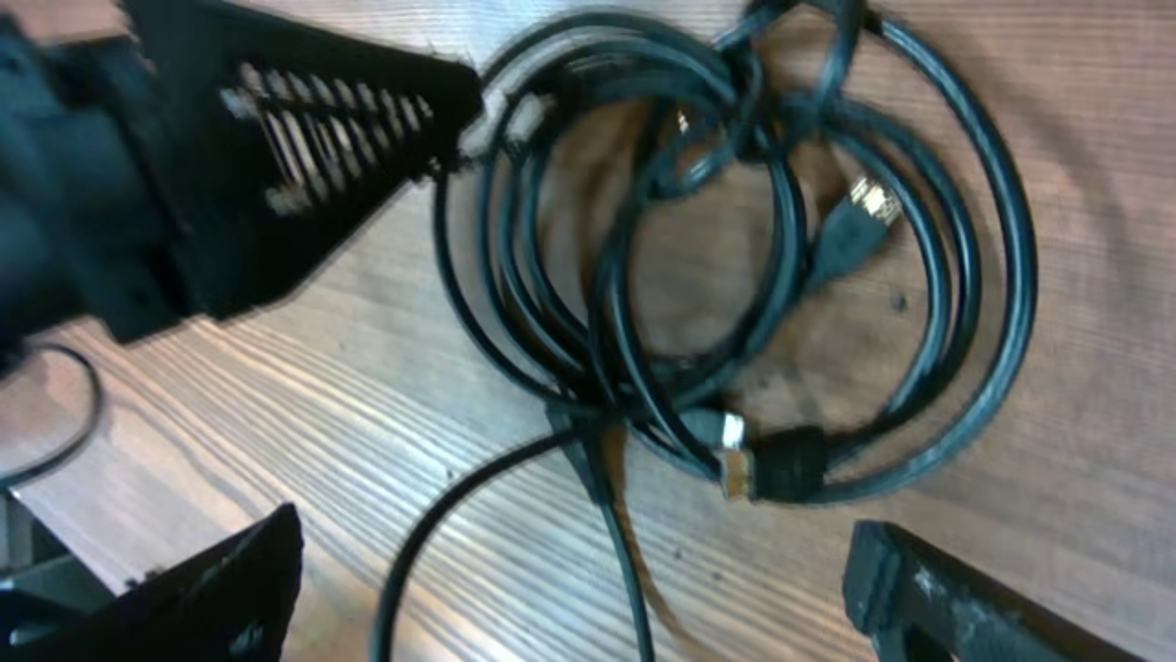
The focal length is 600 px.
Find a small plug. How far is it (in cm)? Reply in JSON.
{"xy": [855, 228], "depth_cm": 17.1}
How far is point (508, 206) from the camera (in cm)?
23.3
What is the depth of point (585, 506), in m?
0.241
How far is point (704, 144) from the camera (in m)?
0.192
